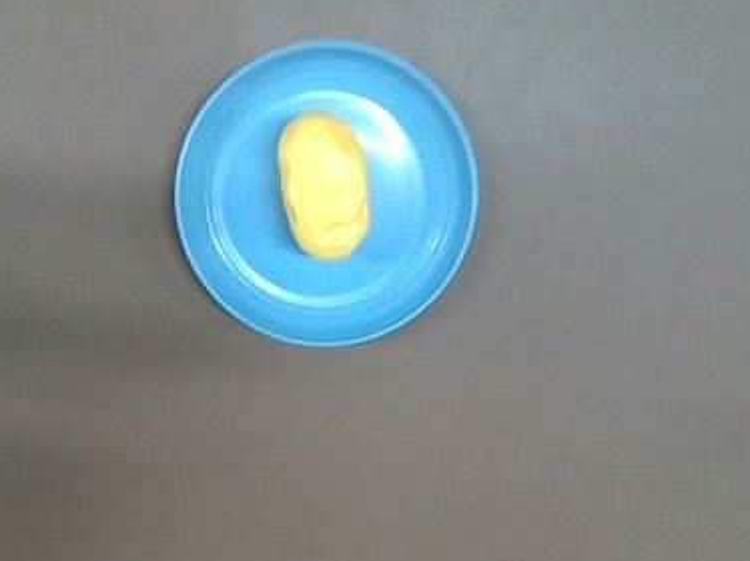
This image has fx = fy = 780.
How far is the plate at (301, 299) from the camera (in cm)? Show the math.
Actual size ~ 19.9 cm
Opposite edges: (325, 41), (325, 345)
Apparent size = 345 - 41 = 304 px
Distance from the camera = focal length * actual size / apparent size = 780 * 19.9 / 304 = 51.1 cm
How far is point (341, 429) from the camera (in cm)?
57.4
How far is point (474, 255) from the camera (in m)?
0.537
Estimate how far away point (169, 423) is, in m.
0.575
